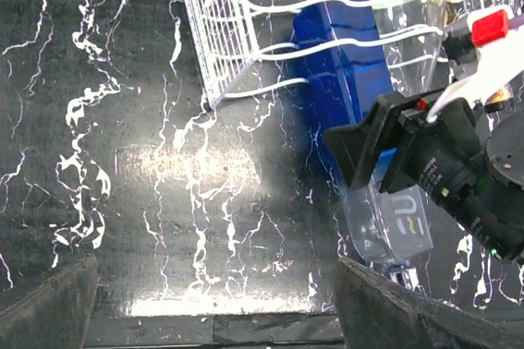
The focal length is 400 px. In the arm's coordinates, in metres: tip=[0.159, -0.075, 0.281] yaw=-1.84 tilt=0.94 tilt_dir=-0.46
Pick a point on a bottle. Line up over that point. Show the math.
Bottle: at (348, 77)
Where the gripper would land: (149, 245)
Offset right in the image ≈ 0.182 m
Offset up in the image ≈ 0.163 m
Image right, in the arm's axes = (cos(yaw), sin(yaw)) = (cos(-1.84), sin(-1.84)) = (-0.266, -0.964)
Image up, in the arm's axes = (-sin(yaw), cos(yaw)) = (0.964, -0.266)
Move = offset right × image right + offset up × image up = 0.182 × (-0.266, -0.964) + 0.163 × (0.964, -0.266) = (0.109, -0.219) m
New position = tip + move = (0.159, -0.075) + (0.109, -0.219) = (0.268, -0.294) m
Distance to move = √(0.109² + (-0.219)²) = 0.245 m
Lined up before the move (within 0.02 m)? 0.245 ≥ 0.02, so no
